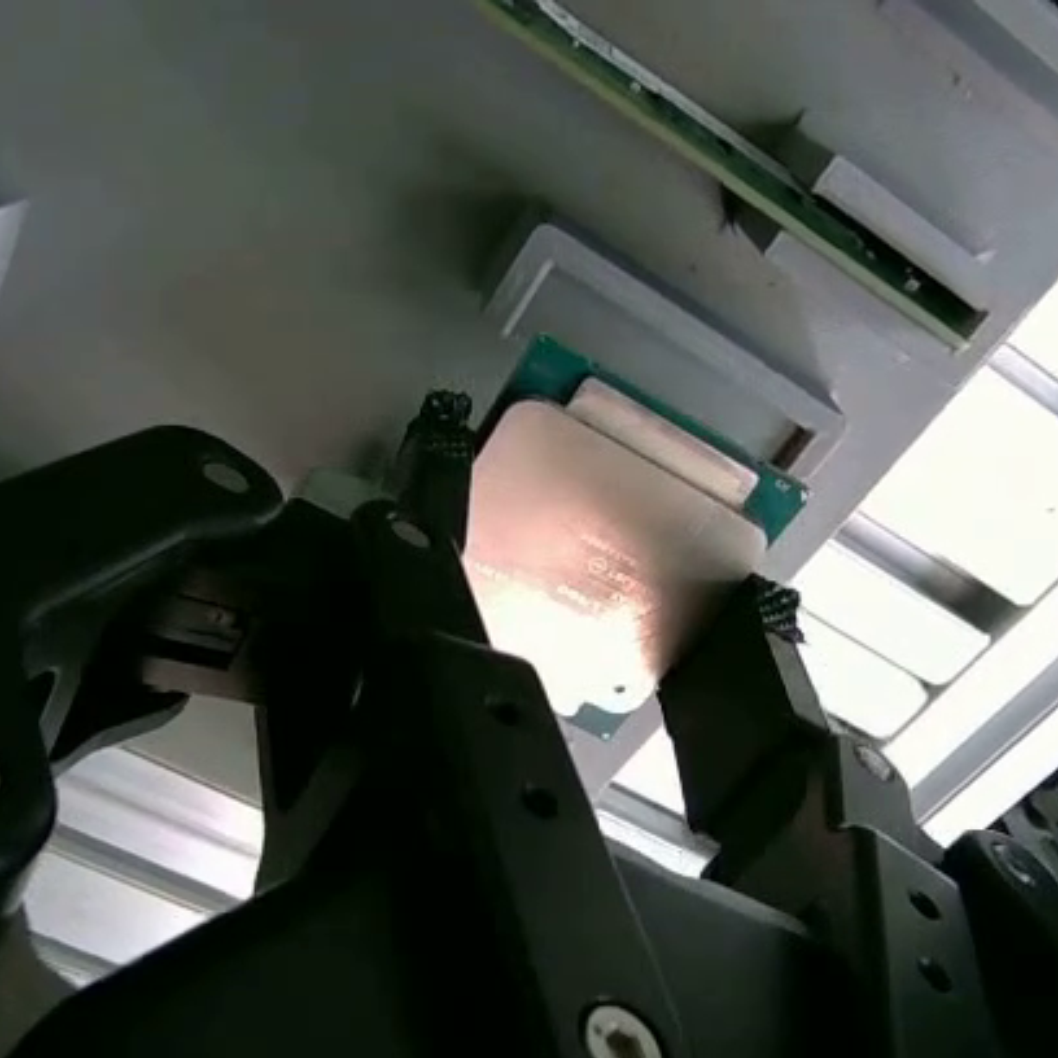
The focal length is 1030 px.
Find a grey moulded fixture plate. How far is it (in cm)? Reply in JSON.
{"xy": [564, 286], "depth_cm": 15.0}
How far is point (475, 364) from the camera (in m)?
0.17
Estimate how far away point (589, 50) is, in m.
0.13
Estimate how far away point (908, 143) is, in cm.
14.8
